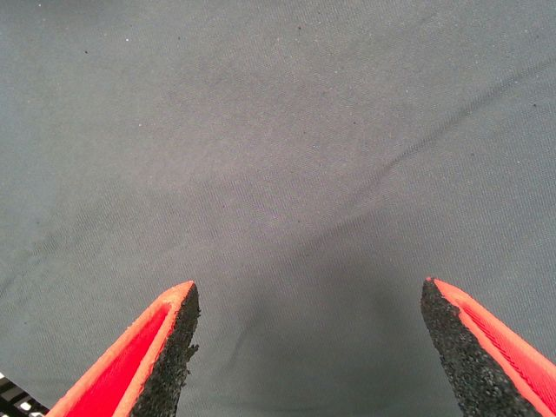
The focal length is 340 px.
i need the depth for the point at <501, 311>
Answer: The camera is 16.4 centimeters from the point at <501, 311>.
What's the as-the-crow-flies distance from the point at <534, 135> to the point at <535, 14>?
Answer: Approximately 5.5 centimeters.
The point at <198, 265> is how far from the point at <436, 39>?
Answer: Around 15.9 centimeters.
Distance of the point at <535, 14> from the lens?
Answer: I'd say 15.3 centimeters.
Estimate depth: the point at <436, 39>.
Answer: The camera is 15.6 centimeters from the point at <436, 39>.
